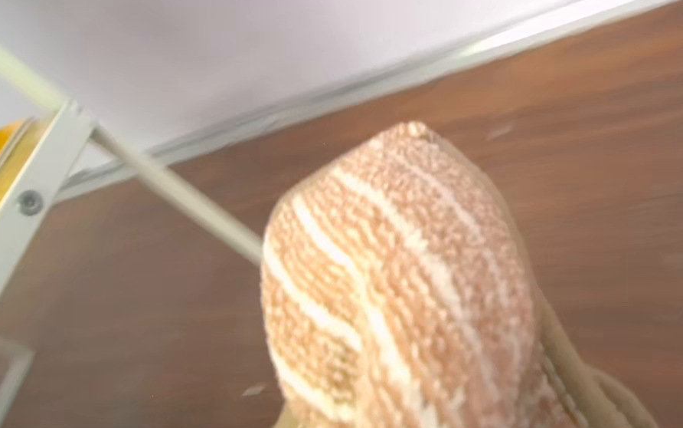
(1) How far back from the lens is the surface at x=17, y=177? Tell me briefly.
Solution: It's about 0.178 m away.
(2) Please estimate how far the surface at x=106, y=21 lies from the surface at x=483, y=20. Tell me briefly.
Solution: I get 0.286 m.
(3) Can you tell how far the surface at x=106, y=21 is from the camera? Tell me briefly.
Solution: Roughly 0.403 m from the viewpoint.
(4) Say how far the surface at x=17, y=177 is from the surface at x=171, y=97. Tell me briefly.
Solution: I'd say 0.295 m.
